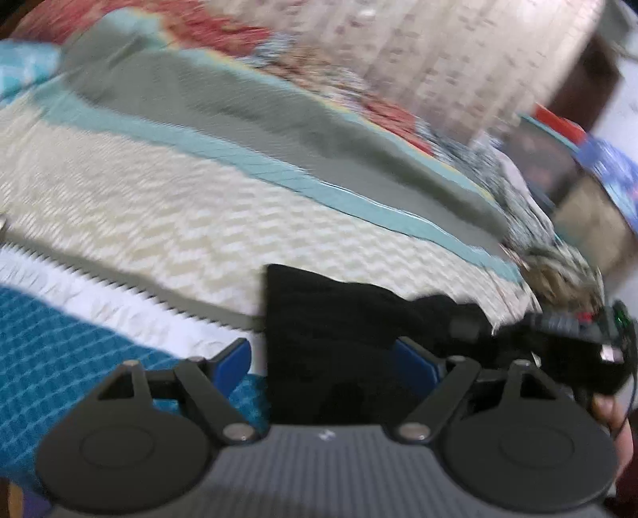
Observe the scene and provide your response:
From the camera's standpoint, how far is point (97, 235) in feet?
0.700

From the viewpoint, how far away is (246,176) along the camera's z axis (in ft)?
1.384

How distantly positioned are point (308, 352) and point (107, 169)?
0.330 m

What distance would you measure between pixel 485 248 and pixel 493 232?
0.138 metres

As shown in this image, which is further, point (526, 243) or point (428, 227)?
point (526, 243)

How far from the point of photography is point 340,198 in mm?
516

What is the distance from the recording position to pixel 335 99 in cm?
74.7

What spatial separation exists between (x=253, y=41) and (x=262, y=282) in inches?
35.01

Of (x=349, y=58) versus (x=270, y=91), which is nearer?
(x=270, y=91)

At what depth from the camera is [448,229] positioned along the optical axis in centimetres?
66.2

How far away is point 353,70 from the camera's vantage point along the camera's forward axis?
1.099 meters

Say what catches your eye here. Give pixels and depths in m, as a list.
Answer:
- bed (168,207): 0.285 m

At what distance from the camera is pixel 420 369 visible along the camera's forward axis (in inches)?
4.48

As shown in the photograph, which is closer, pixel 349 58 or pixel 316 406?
pixel 316 406

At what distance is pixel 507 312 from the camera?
50.4 cm

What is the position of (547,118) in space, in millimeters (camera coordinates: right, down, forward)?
(1105, -776, 1021)

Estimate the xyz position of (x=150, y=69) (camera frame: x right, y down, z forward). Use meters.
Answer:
(-0.374, -0.437, 0.438)

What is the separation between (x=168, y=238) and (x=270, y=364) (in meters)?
0.157
